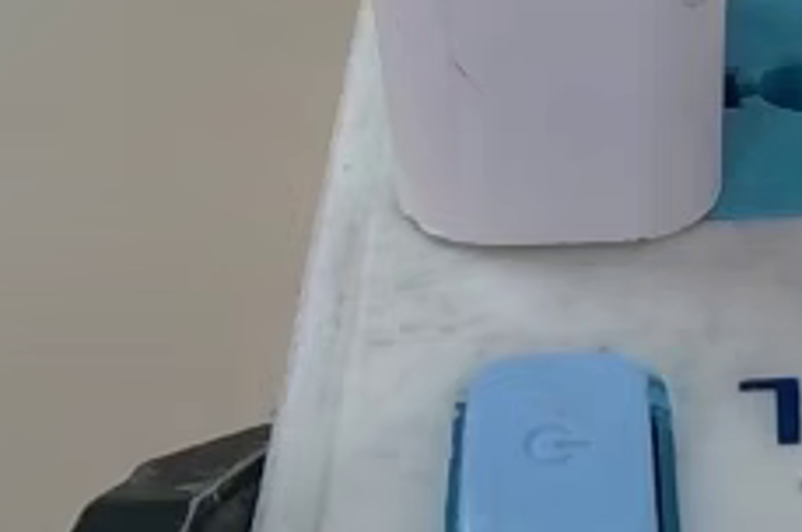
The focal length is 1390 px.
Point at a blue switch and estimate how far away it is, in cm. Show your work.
Location: (551, 488)
Opposite edges: (446, 497), (674, 497)
Size in pixels = 674 - 446 = 228 px
Real size ≈ 1.2 cm
Depth = focal length * real size / size in pixels = 1390 * 1.2 / 228 = 7.3 cm
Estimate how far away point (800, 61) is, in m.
0.107
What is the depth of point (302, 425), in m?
0.083
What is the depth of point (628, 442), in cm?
7.7
